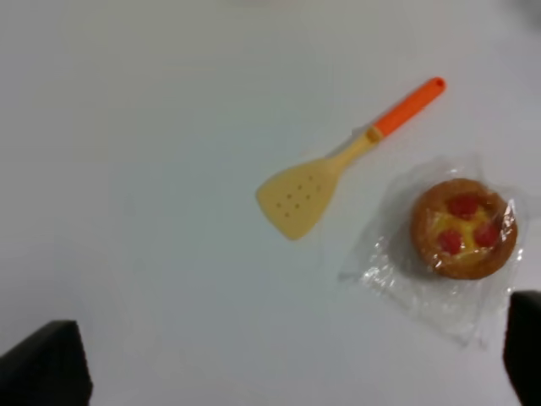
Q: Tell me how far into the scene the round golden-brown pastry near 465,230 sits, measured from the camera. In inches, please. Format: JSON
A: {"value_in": 14.5}
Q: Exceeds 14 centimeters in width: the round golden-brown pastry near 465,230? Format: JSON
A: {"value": false}
